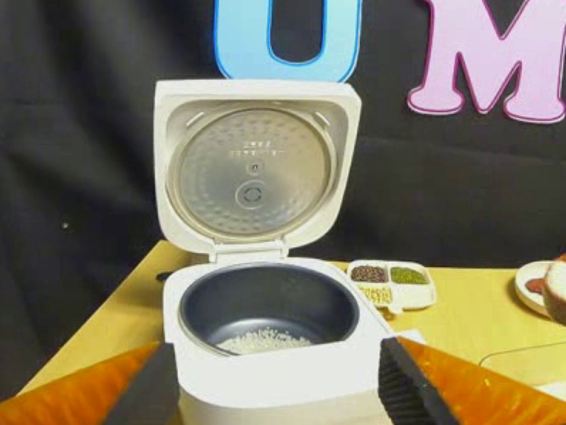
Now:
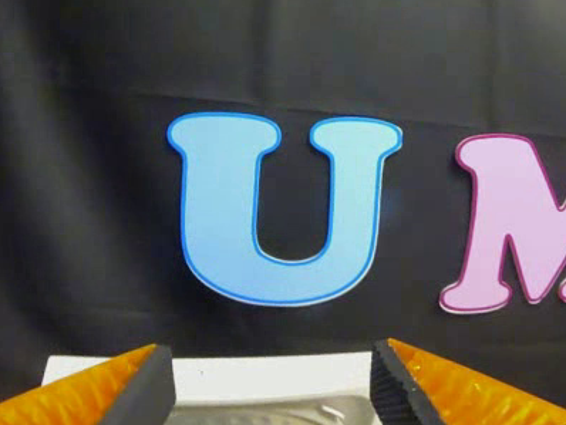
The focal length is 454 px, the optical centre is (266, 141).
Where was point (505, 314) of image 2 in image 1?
[460, 119]
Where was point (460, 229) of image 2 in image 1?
[421, 46]
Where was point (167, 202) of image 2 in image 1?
[203, 22]
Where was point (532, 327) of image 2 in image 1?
[485, 137]
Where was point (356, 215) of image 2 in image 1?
[343, 30]
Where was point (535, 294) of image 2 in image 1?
[483, 105]
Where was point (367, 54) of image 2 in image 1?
out of view
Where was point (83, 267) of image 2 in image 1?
[140, 80]
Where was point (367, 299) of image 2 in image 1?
hidden
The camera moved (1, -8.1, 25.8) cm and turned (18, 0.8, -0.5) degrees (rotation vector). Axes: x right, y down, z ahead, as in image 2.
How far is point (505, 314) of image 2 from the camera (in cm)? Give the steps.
Match in image 1: (460, 119)
Lens distortion: too large to triangulate
Estimated depth: about 56.9 cm
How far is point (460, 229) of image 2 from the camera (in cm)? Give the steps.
Match in image 1: (421, 46)
Lens distortion: too large to triangulate
Estimated depth: about 60.5 cm
